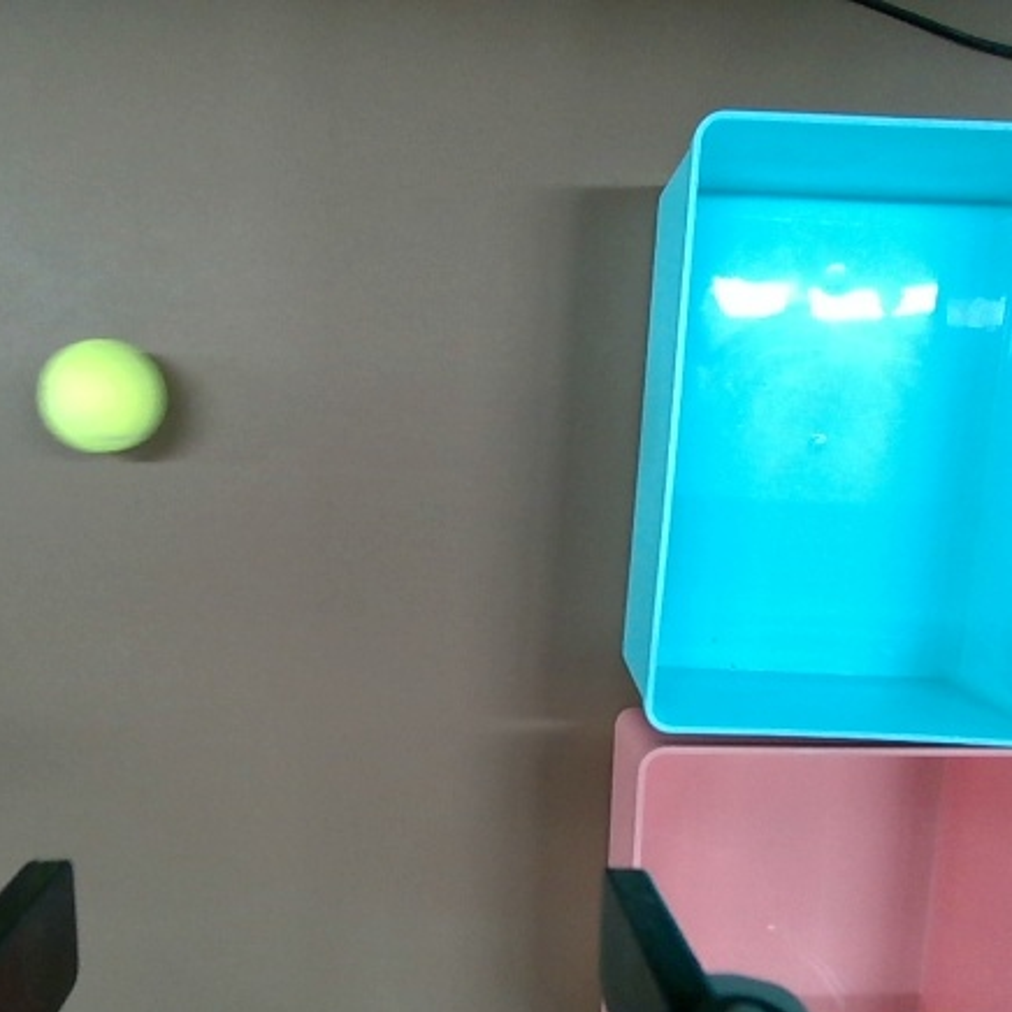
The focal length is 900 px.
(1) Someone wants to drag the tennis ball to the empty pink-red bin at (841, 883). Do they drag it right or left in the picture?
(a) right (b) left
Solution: (a) right
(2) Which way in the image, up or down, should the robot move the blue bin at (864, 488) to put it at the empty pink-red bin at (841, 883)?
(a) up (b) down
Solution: (b) down
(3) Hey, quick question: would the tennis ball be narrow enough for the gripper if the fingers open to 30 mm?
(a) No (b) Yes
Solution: (a) No
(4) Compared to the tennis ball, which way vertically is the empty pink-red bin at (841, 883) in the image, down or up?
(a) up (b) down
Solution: (b) down
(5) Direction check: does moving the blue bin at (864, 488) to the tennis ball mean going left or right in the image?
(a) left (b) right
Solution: (a) left
